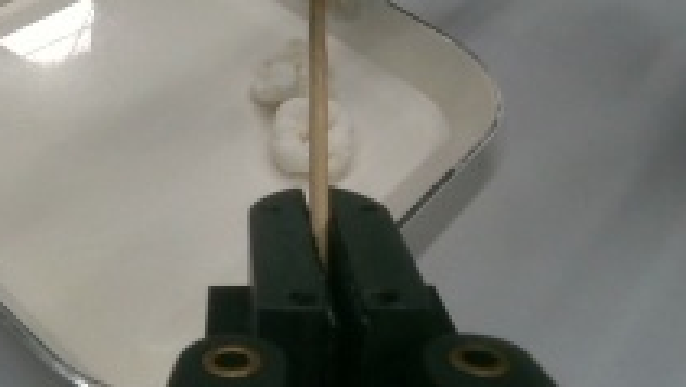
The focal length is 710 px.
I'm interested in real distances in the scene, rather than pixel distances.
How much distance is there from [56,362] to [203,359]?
69 mm

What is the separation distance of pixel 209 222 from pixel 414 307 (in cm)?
10.7

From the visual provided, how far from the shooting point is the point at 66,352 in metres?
0.143

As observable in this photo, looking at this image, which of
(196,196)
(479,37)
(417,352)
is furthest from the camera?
(479,37)

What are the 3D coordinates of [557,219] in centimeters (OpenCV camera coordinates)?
(5.8, 0.7, 20.7)

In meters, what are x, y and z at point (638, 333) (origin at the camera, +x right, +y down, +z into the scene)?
(0.072, 0.035, 0.187)

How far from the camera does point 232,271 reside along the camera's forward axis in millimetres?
167

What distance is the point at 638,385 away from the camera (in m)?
0.177

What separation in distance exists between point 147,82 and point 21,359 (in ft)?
0.301

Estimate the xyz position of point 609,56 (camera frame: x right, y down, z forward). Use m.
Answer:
(0.093, -0.048, 0.267)

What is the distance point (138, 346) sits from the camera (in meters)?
0.149

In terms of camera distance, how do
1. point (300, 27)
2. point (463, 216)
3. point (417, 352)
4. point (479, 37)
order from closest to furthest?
1. point (417, 352)
2. point (463, 216)
3. point (300, 27)
4. point (479, 37)

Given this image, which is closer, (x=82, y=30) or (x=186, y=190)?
(x=186, y=190)

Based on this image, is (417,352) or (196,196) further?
(196,196)

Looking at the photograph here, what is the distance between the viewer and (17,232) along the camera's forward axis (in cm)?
15.9

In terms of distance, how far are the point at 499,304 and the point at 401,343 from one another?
0.113 meters

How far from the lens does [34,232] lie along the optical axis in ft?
0.527

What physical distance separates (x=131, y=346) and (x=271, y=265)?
78mm

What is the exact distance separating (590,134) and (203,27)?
127 millimetres

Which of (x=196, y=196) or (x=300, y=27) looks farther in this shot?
(x=300, y=27)

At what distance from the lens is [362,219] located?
95 millimetres

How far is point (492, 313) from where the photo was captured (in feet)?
0.592

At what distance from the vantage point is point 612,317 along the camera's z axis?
7.42 inches
